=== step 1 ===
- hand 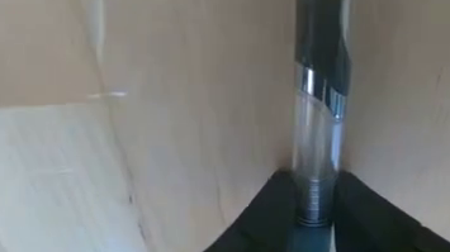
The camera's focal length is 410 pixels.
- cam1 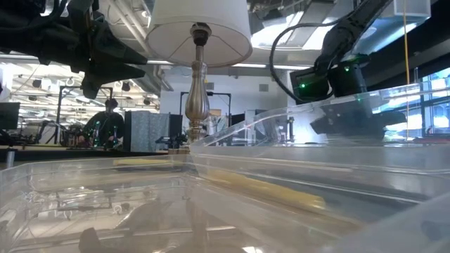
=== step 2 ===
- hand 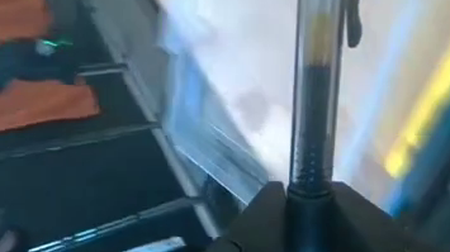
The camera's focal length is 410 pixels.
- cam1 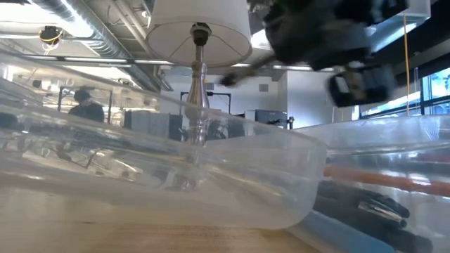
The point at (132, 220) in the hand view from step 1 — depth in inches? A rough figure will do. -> 4
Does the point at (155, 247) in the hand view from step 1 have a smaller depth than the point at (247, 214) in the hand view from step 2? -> no
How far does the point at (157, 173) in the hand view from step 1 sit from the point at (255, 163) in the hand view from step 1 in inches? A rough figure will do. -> 1
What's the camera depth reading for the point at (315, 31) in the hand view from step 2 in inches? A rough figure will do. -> 3
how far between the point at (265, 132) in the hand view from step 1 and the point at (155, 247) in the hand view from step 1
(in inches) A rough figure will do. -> 2
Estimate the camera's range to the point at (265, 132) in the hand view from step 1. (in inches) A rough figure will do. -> 4
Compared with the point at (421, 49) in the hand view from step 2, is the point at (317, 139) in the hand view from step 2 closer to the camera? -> yes
